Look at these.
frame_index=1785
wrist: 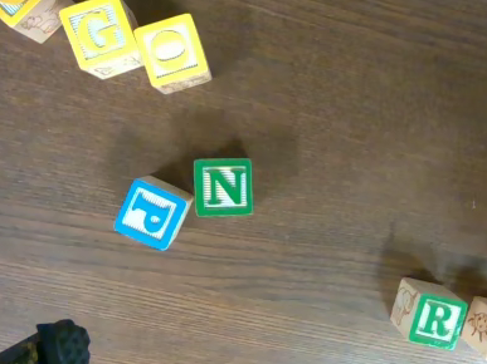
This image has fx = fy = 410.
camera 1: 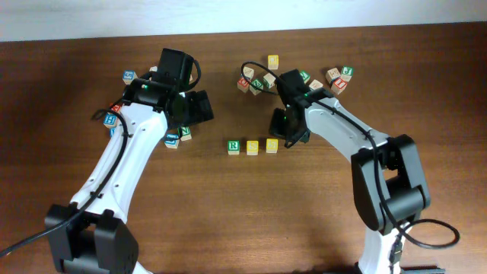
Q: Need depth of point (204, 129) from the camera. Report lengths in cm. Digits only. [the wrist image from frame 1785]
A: 24.8
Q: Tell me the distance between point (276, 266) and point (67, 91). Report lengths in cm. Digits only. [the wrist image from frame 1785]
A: 16.0
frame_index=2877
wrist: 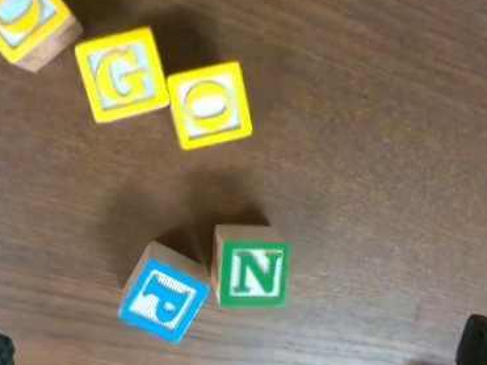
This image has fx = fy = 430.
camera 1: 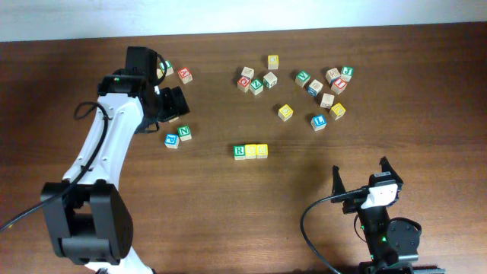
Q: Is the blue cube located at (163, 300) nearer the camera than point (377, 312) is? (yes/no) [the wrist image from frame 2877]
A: yes
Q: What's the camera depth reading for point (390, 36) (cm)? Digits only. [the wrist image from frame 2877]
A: 21.7
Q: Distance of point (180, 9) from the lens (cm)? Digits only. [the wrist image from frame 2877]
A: 19.6
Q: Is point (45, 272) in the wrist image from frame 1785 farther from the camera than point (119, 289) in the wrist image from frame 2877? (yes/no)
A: yes
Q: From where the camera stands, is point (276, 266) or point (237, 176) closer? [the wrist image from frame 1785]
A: point (237, 176)
